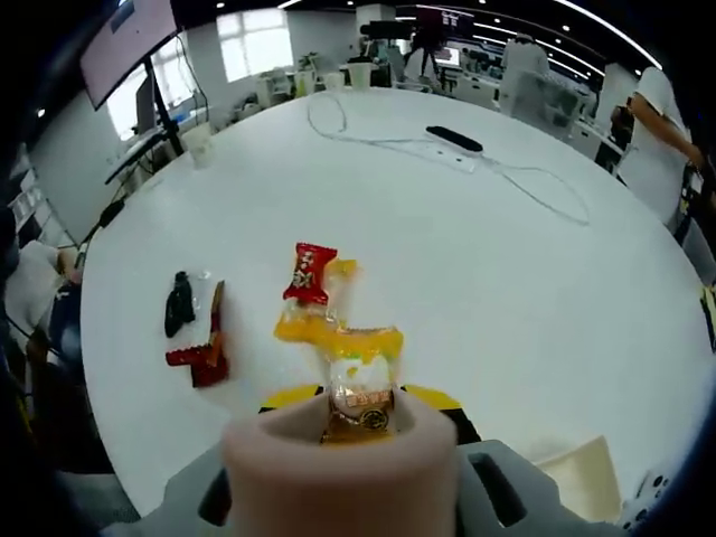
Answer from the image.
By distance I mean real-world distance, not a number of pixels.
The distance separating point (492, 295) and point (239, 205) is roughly 30.2 cm.
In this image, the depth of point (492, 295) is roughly 17.4 cm.
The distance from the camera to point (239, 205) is 26.7 cm.
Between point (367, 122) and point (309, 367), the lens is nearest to point (309, 367).
